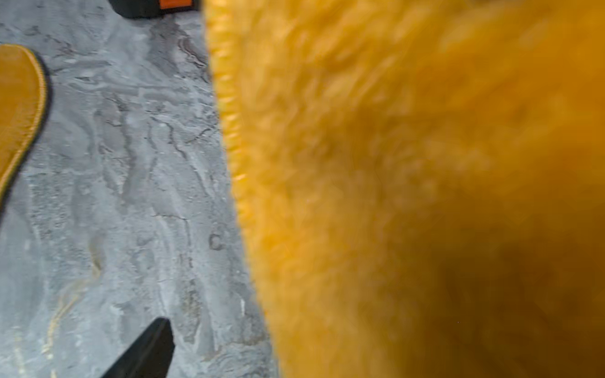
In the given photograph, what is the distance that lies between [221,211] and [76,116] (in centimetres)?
16.1

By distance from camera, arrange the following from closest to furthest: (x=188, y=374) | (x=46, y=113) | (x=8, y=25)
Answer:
(x=188, y=374) < (x=46, y=113) < (x=8, y=25)

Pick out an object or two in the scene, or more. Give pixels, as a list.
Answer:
- insole (430, 176)

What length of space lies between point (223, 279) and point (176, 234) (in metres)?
0.05

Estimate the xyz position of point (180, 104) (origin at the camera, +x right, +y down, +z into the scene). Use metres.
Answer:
(-0.125, -0.081, 0.301)

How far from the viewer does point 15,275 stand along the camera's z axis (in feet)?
0.69

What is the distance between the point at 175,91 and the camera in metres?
0.31

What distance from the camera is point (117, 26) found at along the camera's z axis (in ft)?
1.07

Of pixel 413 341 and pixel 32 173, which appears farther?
pixel 32 173

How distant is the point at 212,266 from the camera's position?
24.7cm

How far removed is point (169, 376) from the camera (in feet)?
0.70

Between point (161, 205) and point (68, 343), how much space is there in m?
0.10

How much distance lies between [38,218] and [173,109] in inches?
5.49

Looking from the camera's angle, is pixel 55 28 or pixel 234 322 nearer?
pixel 234 322

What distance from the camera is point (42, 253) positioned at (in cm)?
22.1

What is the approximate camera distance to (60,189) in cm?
24.2

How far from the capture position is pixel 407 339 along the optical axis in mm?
70

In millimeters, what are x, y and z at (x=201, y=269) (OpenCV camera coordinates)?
(-81, 58, 244)
